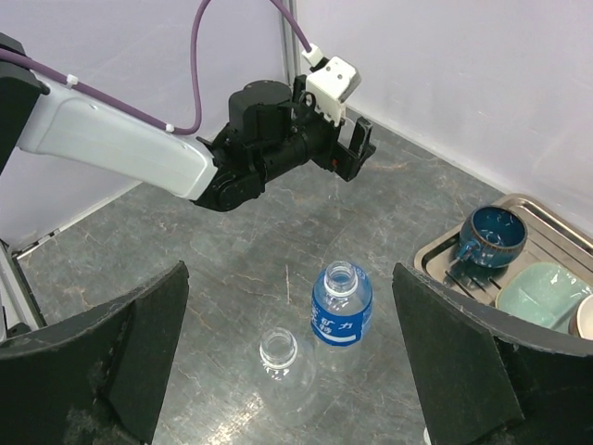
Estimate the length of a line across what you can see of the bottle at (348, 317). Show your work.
Actual span ~ 5.9 cm
Opposite edges: (311, 317), (371, 317)
Span in the image = 371 - 311 = 60 px
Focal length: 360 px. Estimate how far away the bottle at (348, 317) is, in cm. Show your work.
Distance = focal length * actual span / span in the image = 360 * 5.9 / 60 = 35.4 cm
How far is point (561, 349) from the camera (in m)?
0.063
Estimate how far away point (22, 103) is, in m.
0.242
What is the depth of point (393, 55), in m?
0.678
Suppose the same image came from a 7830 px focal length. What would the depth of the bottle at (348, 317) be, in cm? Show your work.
Distance = focal length * actual span / span in the image = 7830 * 5.9 / 60 = 770.0 cm
